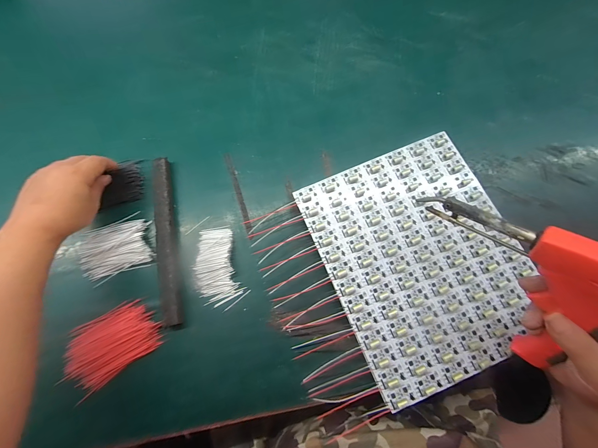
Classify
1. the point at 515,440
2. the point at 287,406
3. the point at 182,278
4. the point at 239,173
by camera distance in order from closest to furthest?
the point at 287,406 → the point at 182,278 → the point at 239,173 → the point at 515,440

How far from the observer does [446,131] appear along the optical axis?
1.362ft

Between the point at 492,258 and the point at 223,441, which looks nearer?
the point at 492,258

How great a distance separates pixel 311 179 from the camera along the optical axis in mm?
406

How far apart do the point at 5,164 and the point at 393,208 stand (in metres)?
0.623

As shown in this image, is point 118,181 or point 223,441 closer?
point 118,181

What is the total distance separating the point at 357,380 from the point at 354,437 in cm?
5.7

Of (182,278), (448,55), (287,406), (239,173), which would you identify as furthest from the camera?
(448,55)

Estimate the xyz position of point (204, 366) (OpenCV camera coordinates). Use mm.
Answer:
(-119, 179, 344)

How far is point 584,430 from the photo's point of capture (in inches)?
11.02

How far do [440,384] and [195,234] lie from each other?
1.181 feet

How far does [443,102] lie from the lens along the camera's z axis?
43.6cm

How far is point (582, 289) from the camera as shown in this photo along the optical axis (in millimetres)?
221

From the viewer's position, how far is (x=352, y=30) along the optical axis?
1.583 feet

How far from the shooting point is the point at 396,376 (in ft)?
1.044

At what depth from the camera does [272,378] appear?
1.111 ft

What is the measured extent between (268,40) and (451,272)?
0.480m

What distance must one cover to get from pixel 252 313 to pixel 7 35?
0.755m

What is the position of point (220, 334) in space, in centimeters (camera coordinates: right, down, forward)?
(-10.1, 14.3, 35.3)

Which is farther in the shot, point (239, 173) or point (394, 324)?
point (239, 173)

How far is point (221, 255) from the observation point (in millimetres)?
366

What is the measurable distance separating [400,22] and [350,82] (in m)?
0.173

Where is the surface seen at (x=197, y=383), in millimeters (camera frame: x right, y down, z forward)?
(-125, 198, 338)
